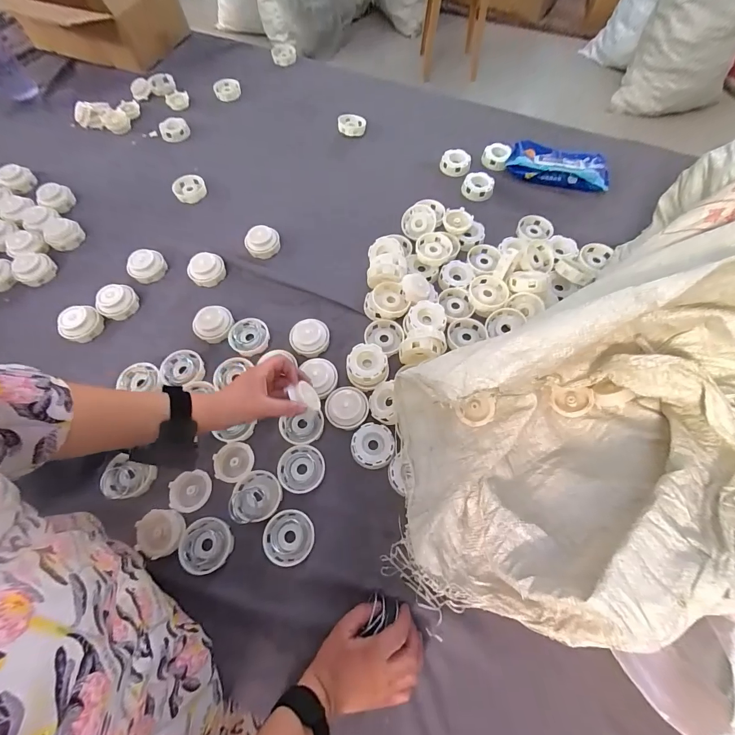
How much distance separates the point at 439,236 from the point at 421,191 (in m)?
0.248

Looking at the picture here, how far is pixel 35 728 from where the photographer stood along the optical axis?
6.57 inches

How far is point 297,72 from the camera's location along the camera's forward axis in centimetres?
81.1

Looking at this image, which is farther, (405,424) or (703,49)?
(703,49)

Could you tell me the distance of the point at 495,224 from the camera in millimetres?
718

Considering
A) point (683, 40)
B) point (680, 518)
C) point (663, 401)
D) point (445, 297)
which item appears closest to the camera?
point (680, 518)

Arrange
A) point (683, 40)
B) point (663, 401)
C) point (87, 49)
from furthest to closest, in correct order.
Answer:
point (683, 40) > point (87, 49) > point (663, 401)

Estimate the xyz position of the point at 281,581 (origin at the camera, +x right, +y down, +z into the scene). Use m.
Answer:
(-0.104, 0.259, 0.421)

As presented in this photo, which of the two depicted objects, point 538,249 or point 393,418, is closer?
point 393,418

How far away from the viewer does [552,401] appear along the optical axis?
49.1 cm

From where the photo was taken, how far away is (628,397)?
0.434 metres

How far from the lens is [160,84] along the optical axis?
83.9 cm

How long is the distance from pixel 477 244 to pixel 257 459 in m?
0.511

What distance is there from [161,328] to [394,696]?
0.635 m

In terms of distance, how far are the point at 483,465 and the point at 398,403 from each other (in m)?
0.129

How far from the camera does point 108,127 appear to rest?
0.772 meters

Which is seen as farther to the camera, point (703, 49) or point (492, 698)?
point (703, 49)

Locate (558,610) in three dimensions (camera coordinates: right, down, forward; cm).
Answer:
(17.6, 22.4, 32.0)

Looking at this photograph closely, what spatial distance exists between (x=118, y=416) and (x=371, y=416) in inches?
11.46

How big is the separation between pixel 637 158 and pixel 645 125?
5.463ft

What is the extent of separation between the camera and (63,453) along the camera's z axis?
12.84 inches

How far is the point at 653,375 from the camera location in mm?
388

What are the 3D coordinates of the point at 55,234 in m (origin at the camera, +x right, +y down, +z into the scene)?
(-0.572, -0.244, 0.637)
